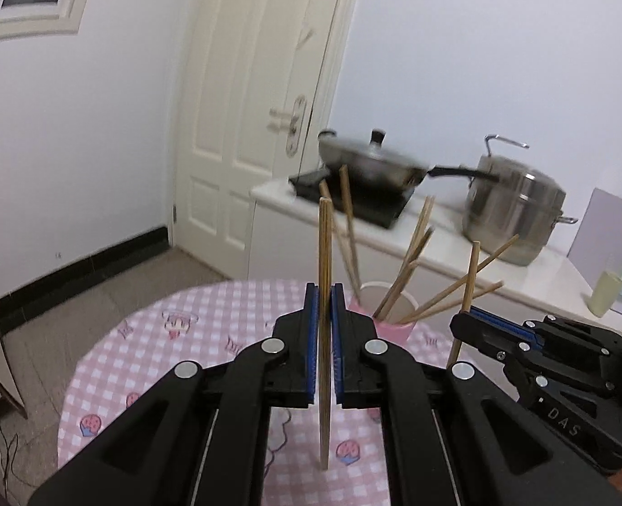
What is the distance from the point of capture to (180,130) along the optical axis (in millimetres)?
1354

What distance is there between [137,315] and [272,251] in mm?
400

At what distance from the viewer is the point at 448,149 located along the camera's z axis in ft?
2.742

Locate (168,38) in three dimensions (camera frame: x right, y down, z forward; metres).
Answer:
(-0.799, -1.115, 1.030)

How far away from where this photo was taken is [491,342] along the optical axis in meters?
0.124

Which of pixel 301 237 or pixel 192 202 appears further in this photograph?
pixel 192 202

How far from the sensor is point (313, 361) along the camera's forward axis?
8.0 cm

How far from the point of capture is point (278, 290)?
1.527 feet

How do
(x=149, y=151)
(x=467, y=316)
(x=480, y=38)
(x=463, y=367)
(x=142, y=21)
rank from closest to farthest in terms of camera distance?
1. (x=463, y=367)
2. (x=467, y=316)
3. (x=480, y=38)
4. (x=142, y=21)
5. (x=149, y=151)

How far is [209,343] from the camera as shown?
339 millimetres

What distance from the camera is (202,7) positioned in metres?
0.994

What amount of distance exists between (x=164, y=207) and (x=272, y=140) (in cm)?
94.5

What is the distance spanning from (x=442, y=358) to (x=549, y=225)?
1.506 ft

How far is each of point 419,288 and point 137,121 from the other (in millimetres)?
1517

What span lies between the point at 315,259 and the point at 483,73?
0.832 m

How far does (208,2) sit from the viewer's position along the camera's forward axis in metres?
0.971

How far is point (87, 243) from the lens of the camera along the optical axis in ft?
3.901

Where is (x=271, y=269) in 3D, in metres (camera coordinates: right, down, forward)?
(-0.103, 0.043, 0.720)

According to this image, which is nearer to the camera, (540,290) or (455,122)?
(540,290)

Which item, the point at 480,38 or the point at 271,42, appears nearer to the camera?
the point at 480,38

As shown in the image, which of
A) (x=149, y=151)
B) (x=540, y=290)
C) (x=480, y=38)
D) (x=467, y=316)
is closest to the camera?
(x=467, y=316)

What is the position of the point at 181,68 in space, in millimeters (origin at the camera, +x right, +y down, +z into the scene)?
(-740, -992, 1187)

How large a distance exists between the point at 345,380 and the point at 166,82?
168.8 cm
